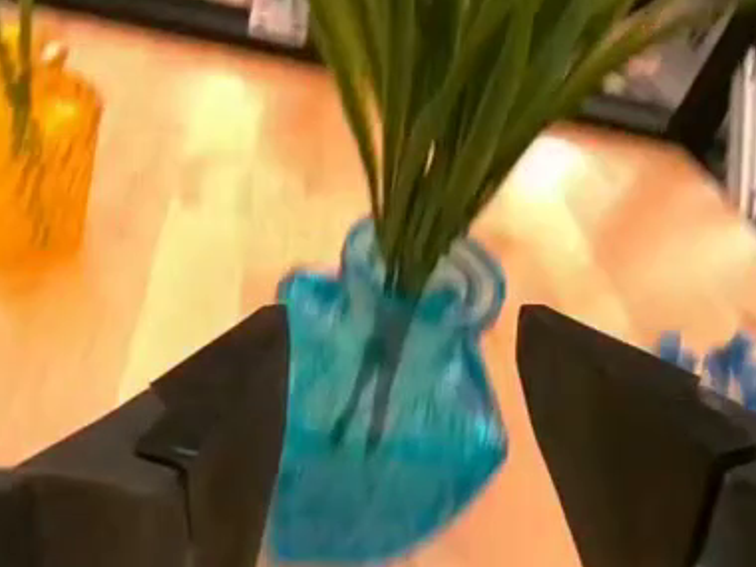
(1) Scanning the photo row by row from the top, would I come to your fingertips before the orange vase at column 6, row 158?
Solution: no
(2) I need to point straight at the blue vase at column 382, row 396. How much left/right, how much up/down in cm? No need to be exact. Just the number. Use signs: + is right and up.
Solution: 0, -5
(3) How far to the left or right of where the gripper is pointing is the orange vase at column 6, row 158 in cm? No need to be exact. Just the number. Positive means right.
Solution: -16
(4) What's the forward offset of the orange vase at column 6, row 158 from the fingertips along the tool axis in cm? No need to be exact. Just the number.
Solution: 17
